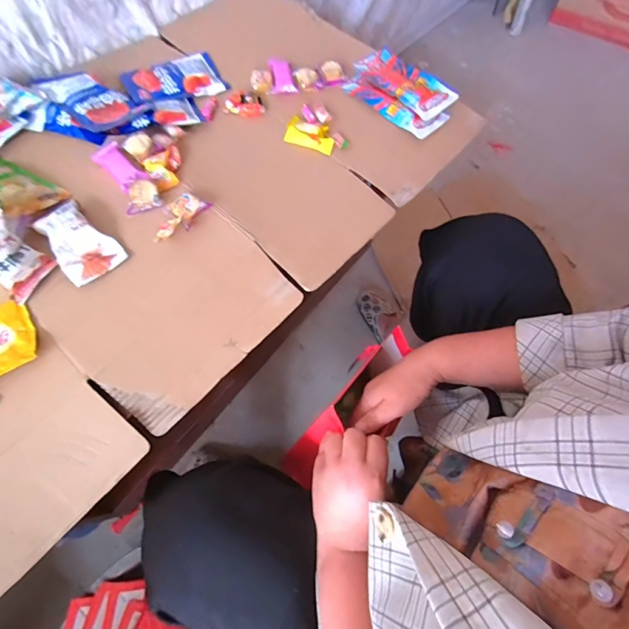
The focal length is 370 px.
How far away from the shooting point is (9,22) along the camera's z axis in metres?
0.578

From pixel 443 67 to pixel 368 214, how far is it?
127.2cm

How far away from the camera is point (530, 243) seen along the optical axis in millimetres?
546

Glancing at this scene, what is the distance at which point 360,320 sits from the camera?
1.030 m

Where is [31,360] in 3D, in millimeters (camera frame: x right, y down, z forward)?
(-345, 57, 446)

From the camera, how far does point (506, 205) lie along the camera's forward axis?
1.223 meters

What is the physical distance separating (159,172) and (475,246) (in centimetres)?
50.9

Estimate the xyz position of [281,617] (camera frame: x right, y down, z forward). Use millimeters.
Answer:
(-33, 298, 360)

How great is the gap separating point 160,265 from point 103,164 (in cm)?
20.2

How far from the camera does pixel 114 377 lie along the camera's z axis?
1.516ft

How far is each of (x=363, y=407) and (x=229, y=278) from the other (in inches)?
10.32

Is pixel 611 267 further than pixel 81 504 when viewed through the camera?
Yes

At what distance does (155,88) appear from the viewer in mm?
653

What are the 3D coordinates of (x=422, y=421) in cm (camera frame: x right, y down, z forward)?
(15.5, 15.3, 52.3)

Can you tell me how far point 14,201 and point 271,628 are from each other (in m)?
0.615

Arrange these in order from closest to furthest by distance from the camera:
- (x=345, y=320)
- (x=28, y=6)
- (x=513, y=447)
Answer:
(x=513, y=447), (x=28, y=6), (x=345, y=320)

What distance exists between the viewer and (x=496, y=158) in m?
1.269

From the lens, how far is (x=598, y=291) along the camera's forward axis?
104.1 cm

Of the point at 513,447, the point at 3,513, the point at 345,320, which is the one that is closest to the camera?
the point at 513,447

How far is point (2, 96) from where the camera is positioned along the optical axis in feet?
1.805

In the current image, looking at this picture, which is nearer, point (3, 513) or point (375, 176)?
point (3, 513)

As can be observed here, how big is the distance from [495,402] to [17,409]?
56.7cm

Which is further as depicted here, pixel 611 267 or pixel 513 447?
pixel 611 267
